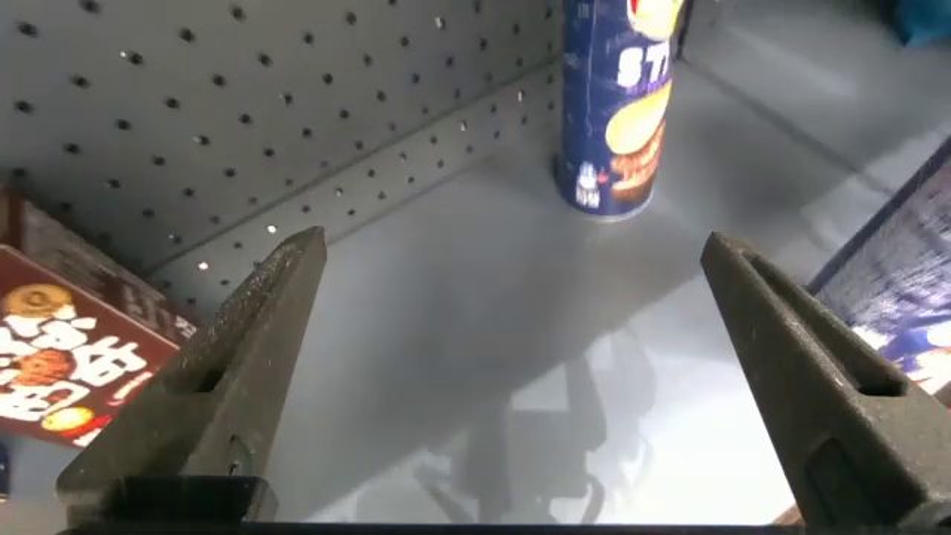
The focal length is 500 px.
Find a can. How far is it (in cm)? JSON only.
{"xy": [618, 30], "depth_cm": 21.4}
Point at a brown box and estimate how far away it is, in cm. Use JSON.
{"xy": [94, 333], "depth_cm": 23.1}
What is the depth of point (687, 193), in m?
0.340
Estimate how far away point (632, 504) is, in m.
0.243
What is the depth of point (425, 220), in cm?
35.1
